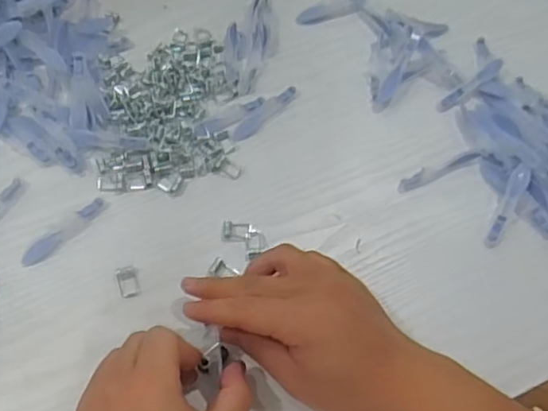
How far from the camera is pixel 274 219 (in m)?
0.469

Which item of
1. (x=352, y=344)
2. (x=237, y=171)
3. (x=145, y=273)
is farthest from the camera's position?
(x=237, y=171)

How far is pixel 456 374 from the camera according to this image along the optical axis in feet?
1.260

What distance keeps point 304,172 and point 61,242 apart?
20.8 cm

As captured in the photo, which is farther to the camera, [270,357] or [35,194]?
[35,194]

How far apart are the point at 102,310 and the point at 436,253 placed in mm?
264

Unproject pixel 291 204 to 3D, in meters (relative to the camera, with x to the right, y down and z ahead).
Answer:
(0.013, 0.000, 0.477)

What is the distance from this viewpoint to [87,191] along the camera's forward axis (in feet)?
1.506

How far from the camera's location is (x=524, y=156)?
0.500 meters

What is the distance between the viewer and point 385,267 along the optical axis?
0.461 metres

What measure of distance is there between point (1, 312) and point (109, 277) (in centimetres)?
8.2

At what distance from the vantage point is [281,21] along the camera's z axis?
566 mm

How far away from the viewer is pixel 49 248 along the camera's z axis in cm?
43.5

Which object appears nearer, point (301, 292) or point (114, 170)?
point (301, 292)

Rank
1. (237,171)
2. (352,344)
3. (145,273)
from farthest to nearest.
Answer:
(237,171), (145,273), (352,344)

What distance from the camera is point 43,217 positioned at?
44.4cm

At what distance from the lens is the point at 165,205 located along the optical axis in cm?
46.3

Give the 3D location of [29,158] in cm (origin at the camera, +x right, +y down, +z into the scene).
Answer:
(-20.6, -3.9, 46.5)

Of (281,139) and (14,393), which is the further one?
(281,139)

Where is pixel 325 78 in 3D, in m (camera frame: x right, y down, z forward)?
(0.046, -0.118, 0.538)

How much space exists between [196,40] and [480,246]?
0.313m

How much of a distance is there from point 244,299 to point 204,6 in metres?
0.322

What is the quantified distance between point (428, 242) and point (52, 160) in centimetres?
31.6
